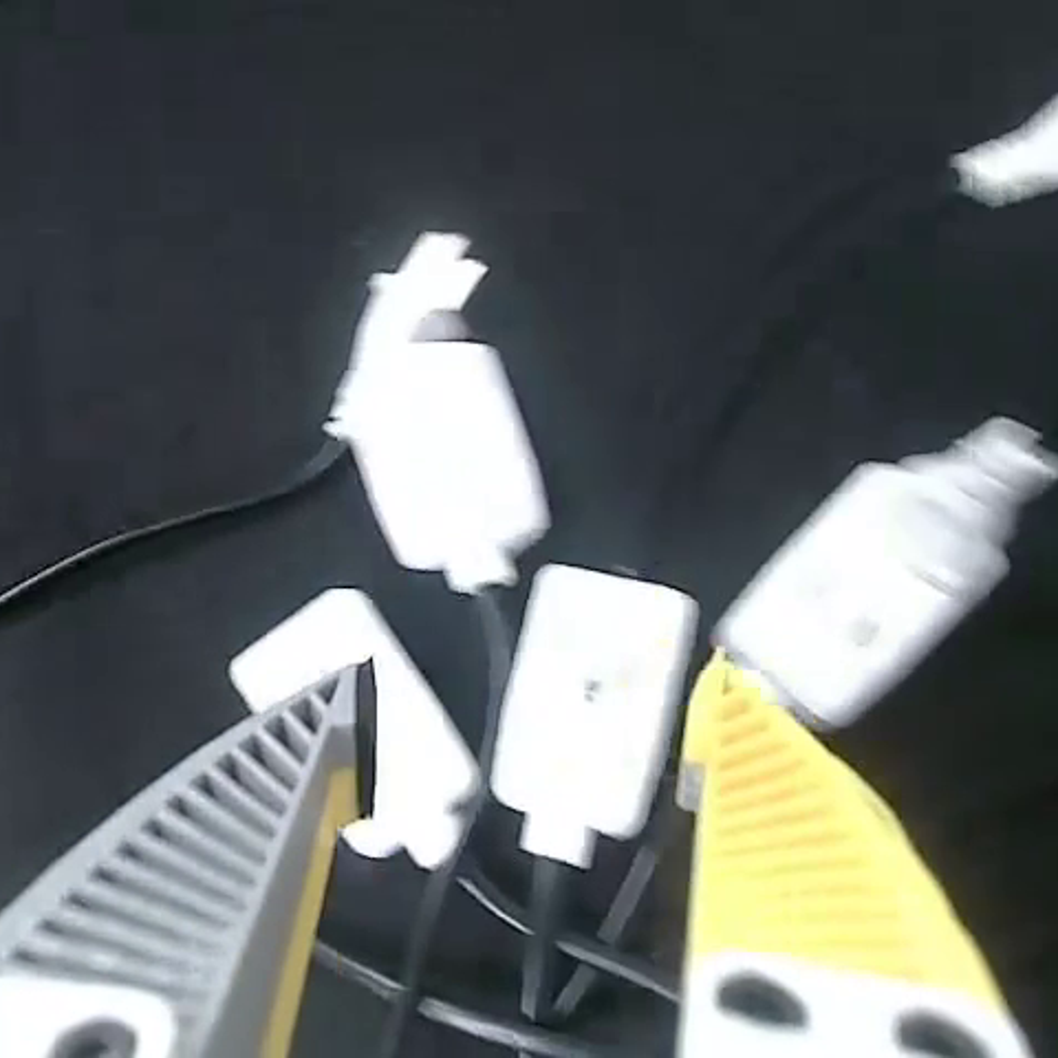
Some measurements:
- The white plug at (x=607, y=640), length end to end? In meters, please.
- 0.05 m
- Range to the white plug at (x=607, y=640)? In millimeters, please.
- 197 mm
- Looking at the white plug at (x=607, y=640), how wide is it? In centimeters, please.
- 3 cm
